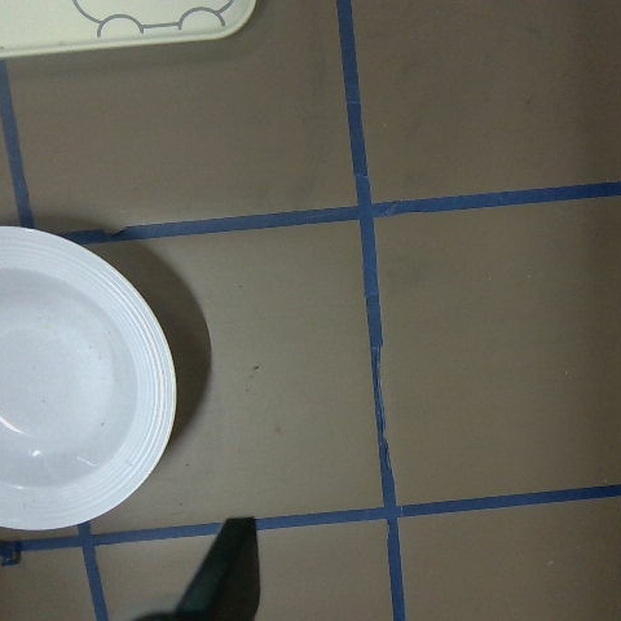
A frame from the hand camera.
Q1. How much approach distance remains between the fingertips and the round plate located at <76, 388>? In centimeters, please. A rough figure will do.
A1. Approx. 29 cm.

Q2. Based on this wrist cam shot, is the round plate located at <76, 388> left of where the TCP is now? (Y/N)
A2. Y

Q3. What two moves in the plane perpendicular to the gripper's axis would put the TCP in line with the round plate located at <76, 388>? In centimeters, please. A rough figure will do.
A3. 25 cm to the left / 3 cm down.

